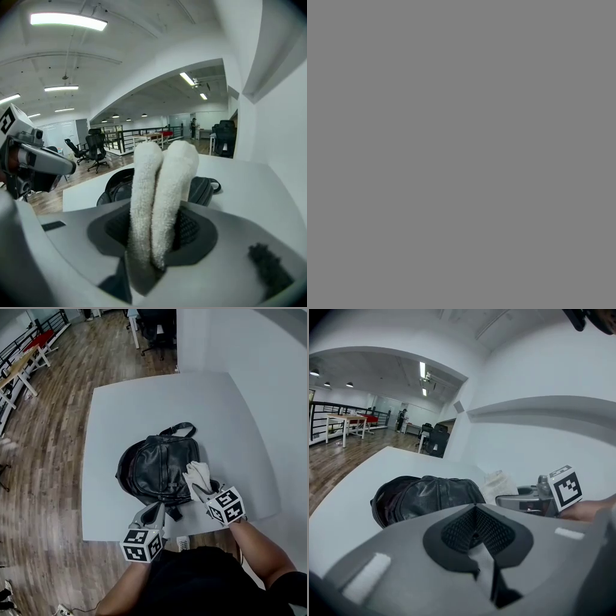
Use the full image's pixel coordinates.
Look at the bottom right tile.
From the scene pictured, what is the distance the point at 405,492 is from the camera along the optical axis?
0.931ft

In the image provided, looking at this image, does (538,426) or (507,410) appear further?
(507,410)

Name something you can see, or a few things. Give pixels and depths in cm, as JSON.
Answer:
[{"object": "backpack", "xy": [426, 495], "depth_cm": 29.9}]

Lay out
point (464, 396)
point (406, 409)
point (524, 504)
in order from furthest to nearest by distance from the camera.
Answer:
point (406, 409)
point (464, 396)
point (524, 504)

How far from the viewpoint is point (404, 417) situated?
4.539 metres

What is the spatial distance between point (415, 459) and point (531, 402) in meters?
1.023

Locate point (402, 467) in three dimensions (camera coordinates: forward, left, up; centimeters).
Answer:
(52.4, 37.1, -3.6)

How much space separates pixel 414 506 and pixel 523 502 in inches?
11.28

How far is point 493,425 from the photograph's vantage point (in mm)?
1013

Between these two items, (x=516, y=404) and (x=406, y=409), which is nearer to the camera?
(x=516, y=404)

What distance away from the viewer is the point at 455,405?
1.650 metres

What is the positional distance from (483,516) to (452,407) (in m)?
3.619

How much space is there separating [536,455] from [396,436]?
5506 mm

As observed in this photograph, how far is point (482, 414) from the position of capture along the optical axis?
129.1 centimetres

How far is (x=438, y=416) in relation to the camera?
5075 millimetres

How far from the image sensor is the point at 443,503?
268mm

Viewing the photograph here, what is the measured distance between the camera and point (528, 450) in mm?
583

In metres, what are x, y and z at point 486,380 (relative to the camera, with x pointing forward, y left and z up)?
(1.081, -0.337, 1.279)
